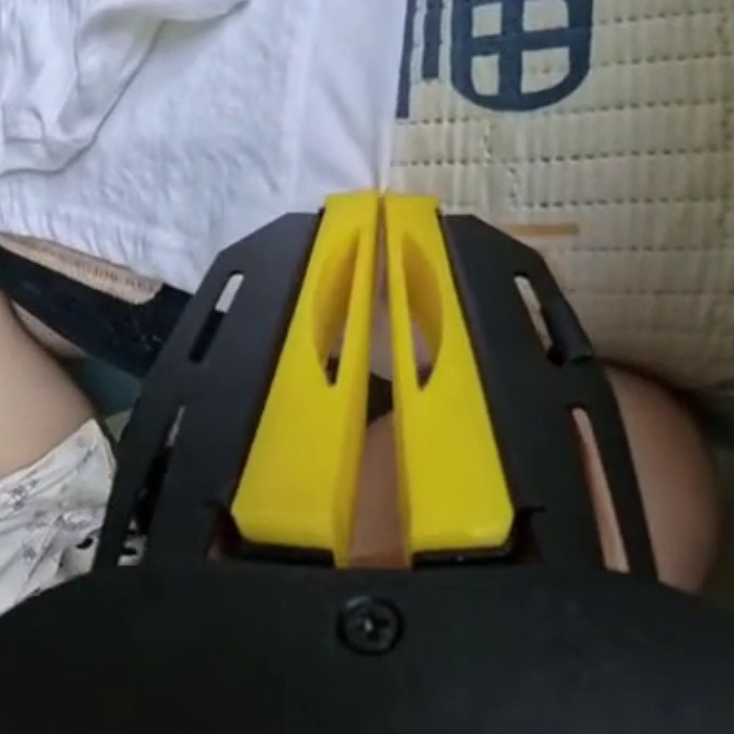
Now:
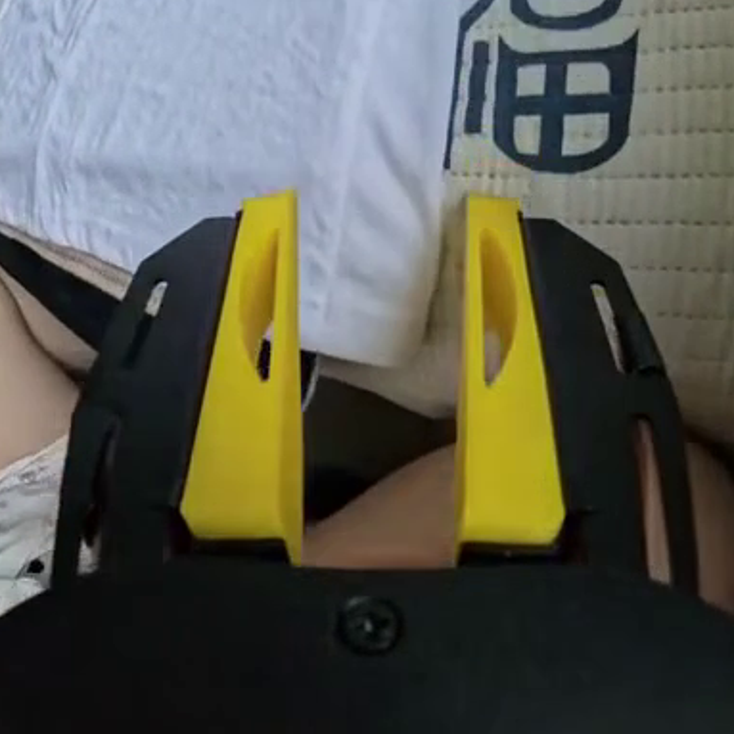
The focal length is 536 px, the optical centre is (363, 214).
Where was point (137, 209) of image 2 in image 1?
[94, 191]
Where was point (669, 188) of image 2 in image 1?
[634, 119]
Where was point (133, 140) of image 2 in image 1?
[86, 122]
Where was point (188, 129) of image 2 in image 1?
[141, 101]
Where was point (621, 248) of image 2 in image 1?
[587, 184]
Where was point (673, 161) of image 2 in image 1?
[637, 91]
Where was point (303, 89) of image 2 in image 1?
[254, 48]
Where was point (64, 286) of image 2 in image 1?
[28, 276]
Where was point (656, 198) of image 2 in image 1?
[621, 130]
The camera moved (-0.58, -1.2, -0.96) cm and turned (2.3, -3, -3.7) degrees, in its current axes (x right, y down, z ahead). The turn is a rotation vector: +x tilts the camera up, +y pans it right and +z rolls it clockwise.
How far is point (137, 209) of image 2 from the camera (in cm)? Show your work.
In image 1: (94, 191)
Lens distortion: too large to triangulate
Depth by eye ≈ 39.1 cm
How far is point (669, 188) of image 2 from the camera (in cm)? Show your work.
In image 1: (634, 119)
Lens distortion: too large to triangulate
Depth by eye ≈ 21.8 cm
